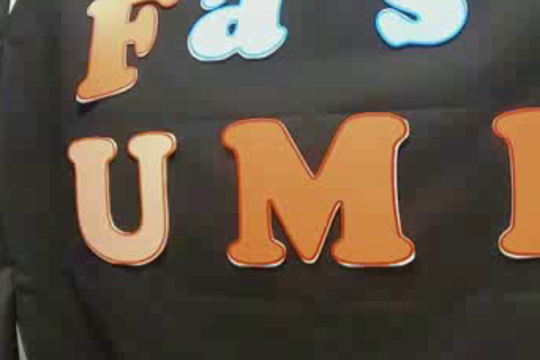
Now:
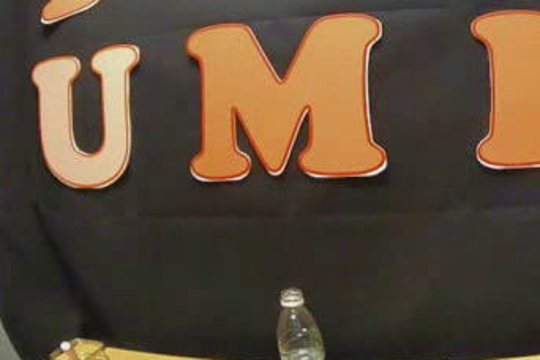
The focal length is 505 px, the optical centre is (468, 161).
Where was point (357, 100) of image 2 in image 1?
[386, 195]
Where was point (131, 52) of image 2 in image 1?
[168, 140]
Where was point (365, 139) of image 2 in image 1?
[394, 232]
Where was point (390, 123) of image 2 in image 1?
[417, 217]
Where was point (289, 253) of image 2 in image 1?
[323, 335]
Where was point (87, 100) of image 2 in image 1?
[124, 181]
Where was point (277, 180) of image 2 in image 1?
[310, 268]
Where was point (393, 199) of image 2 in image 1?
[421, 287]
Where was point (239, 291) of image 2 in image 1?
out of view
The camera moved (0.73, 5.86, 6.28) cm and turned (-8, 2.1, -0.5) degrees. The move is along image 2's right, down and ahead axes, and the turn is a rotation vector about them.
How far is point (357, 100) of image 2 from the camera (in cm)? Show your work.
Same point in image 1: (386, 195)
Lens distortion: too large to triangulate
Estimated depth: about 84.8 cm
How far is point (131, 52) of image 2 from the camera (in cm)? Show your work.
Same point in image 1: (168, 140)
Lens distortion: too large to triangulate
Estimated depth: about 79.2 cm
